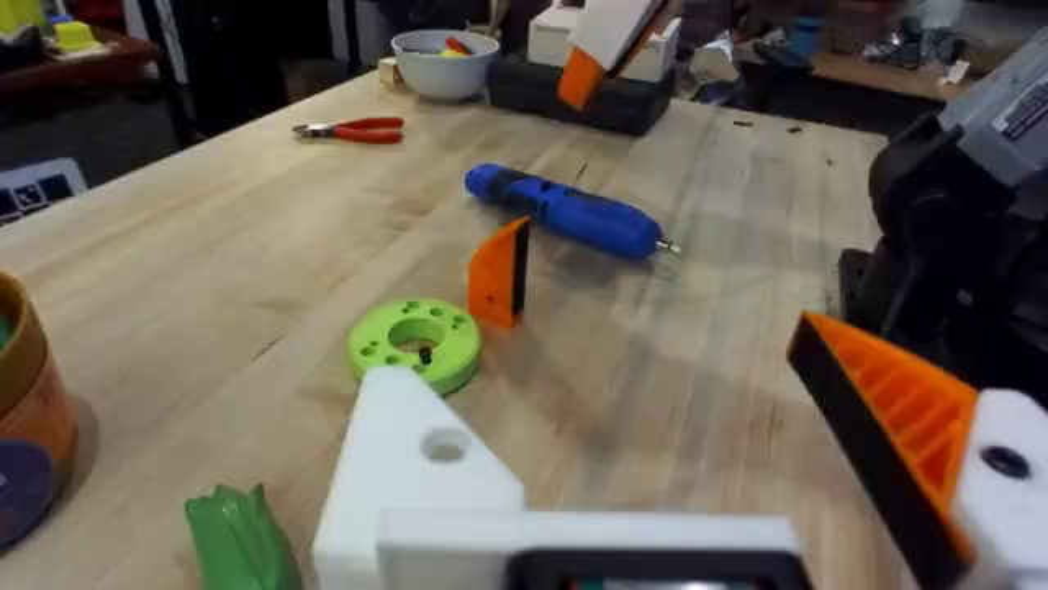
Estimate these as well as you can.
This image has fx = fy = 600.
Q: how long the blue screwdriver in real life
Give it in centimetres.
A: I make the blue screwdriver about 21.9 cm.
Q: Test: the blue screwdriver width greater than 7 cm? Write 1 for yes and 0 for no.
A: 0
Q: For this image, determine the depth of the green disc @ column 410, row 326. Give it in centimetres.
A: Close to 42.4 cm.
Q: Between the green vegetable @ column 246, row 556 and the blue screwdriver, which is nearer the lens?
A: That would be the green vegetable.
